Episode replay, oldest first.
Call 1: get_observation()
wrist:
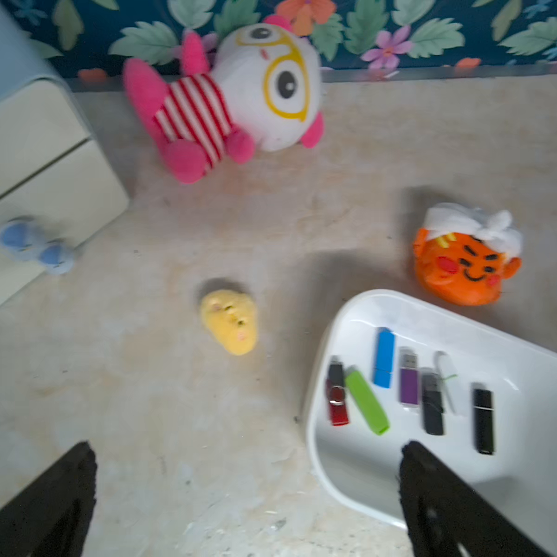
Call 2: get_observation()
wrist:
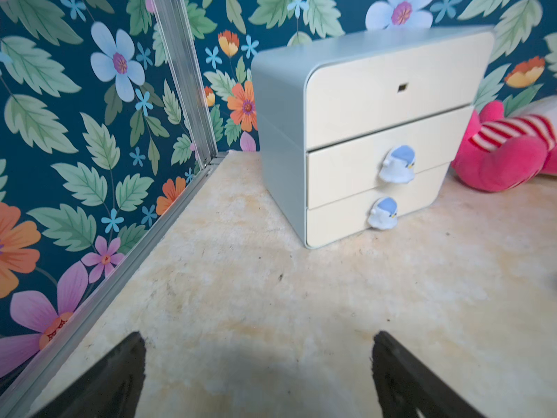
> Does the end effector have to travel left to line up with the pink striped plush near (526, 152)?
nope
